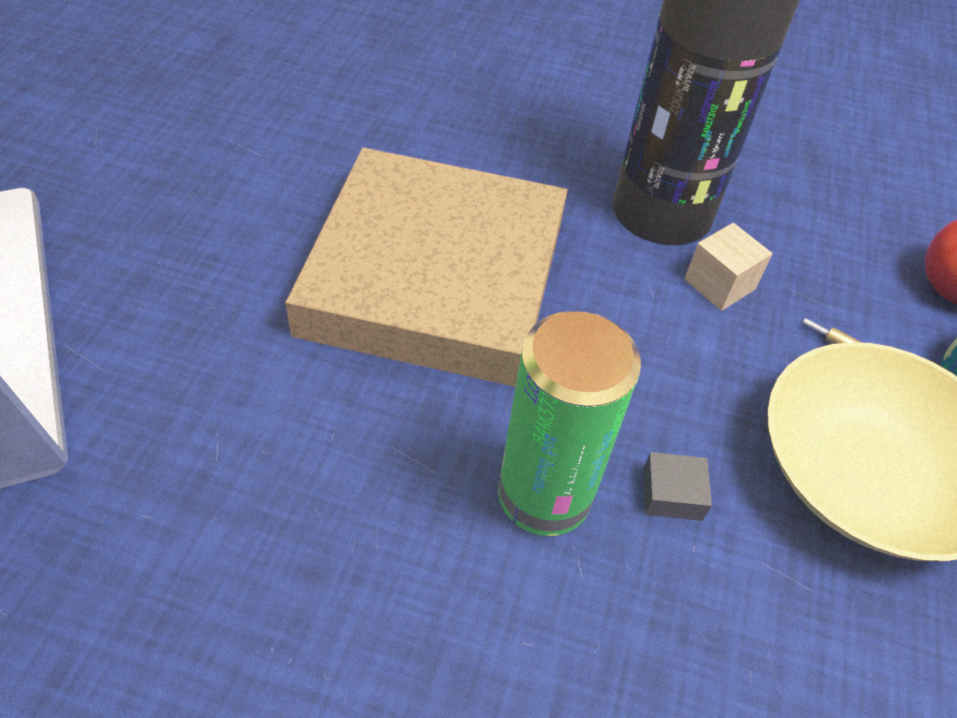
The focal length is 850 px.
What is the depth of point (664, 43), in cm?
51.1
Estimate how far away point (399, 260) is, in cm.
53.8
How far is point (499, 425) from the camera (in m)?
0.508
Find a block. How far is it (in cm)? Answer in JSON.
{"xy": [677, 486], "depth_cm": 47.0}
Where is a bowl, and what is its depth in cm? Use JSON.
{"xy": [872, 446], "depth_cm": 51.2}
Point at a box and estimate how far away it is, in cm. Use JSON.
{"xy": [430, 265], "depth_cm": 53.7}
